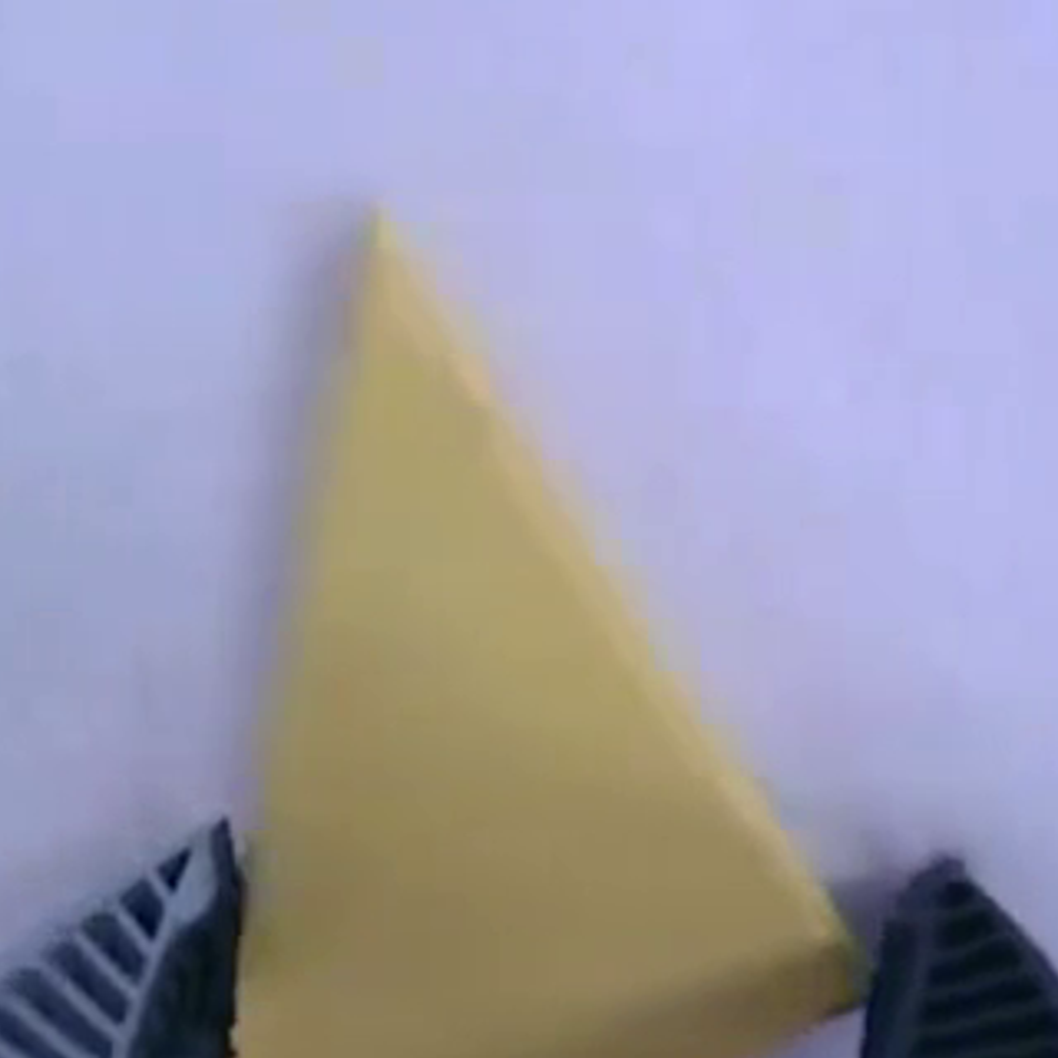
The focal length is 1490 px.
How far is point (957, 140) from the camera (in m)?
0.10
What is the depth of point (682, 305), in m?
0.11
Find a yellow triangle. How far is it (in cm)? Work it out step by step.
Location: (533, 914)
Edge pixels: (269, 761), (793, 853)
Span in pixels = sqrt((793 - 269)^2 + (853 - 761)^2) = 532 px
True span: about 4.3 cm
Depth = focal length * true span / span in pixels = 1490 * 4.3 / 532 = 12.0 cm
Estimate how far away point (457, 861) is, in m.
0.12
